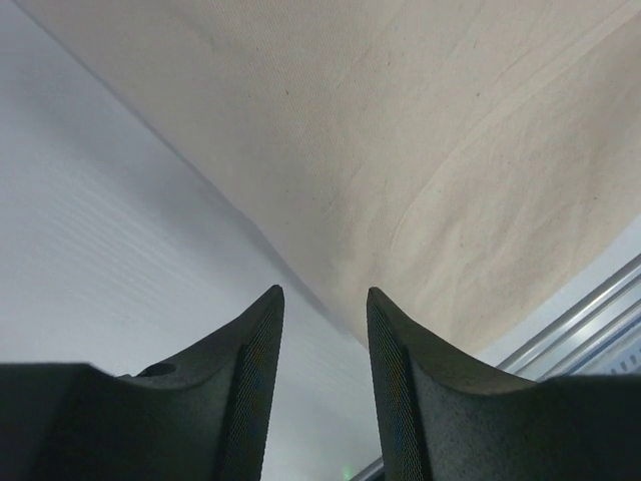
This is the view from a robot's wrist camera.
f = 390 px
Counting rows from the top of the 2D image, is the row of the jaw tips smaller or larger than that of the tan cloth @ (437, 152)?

Larger.

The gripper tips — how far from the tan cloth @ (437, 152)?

11.8 centimeters.

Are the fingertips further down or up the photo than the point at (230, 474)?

Up.

